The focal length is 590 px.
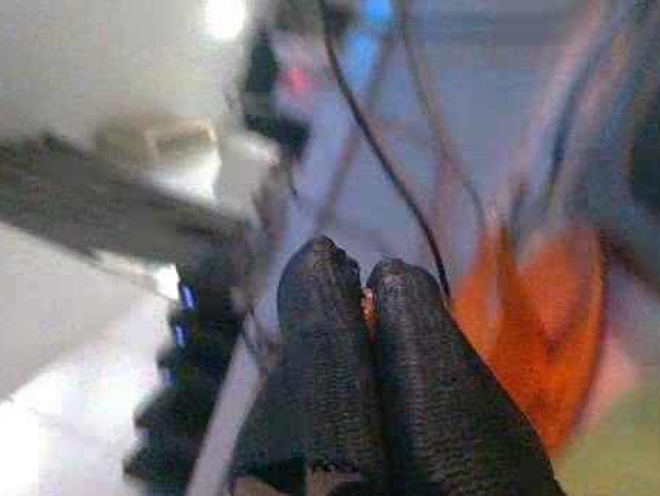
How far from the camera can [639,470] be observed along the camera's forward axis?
8.68 inches

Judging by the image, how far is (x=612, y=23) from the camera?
0.487 metres

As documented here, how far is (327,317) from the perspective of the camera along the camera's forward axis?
74mm

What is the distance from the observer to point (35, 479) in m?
0.808

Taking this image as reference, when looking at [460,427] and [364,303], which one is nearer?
[460,427]

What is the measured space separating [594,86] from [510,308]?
0.848 ft

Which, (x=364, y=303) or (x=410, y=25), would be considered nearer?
(x=364, y=303)

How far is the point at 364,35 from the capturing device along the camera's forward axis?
1.669 ft

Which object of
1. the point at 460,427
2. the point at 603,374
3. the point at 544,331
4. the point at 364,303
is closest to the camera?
the point at 460,427

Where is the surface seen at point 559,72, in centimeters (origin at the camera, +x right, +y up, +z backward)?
(20.2, 15.4, -51.0)

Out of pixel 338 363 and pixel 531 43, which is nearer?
pixel 338 363

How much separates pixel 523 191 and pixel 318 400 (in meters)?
0.514

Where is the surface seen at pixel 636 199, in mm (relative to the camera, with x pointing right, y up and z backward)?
(199, 31, -376)

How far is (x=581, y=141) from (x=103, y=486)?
0.775 meters

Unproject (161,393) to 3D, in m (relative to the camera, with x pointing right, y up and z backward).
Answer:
(-0.233, -0.202, -0.786)

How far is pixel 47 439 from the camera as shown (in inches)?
34.24

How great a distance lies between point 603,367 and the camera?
31.8cm

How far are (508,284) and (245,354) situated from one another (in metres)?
0.354

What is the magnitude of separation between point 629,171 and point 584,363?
0.500 ft

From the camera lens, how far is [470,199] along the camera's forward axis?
54.7 centimetres

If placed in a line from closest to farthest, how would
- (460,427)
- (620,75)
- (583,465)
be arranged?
1. (460,427)
2. (583,465)
3. (620,75)

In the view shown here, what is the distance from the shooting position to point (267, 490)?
0.056 metres

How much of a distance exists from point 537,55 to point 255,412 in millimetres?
515
